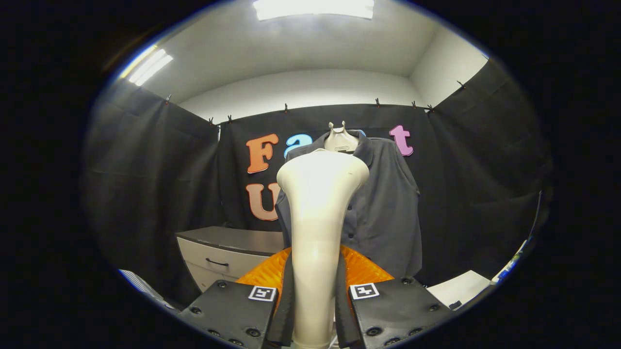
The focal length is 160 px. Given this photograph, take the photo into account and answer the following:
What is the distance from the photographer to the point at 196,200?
0.972m

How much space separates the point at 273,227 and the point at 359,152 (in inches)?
38.28

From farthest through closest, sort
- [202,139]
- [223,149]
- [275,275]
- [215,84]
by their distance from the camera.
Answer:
[215,84] > [223,149] > [202,139] > [275,275]

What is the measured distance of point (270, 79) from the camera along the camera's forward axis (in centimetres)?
165.5

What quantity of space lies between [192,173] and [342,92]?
175.7cm

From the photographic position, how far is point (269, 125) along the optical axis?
51.72 inches

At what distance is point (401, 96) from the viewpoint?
4.864 ft

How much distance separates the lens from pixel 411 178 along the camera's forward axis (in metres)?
0.486

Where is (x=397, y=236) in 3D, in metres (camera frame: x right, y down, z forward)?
(0.281, 0.217, 0.455)

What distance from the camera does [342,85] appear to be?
1.544 metres

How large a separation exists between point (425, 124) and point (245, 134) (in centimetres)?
169.2

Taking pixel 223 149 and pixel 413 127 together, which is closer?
pixel 413 127

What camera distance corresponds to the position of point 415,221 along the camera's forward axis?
451 mm

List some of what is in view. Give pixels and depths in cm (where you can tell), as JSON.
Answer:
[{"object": "hanger", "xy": [341, 138]}, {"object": "garment steamer", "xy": [318, 213], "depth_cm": 11.7}]

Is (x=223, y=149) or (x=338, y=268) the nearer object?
(x=338, y=268)

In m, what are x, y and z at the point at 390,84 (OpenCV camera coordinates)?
(1.002, -1.461, 1.528)

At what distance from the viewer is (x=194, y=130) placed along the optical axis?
1024 mm

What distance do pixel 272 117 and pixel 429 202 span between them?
5.306 ft
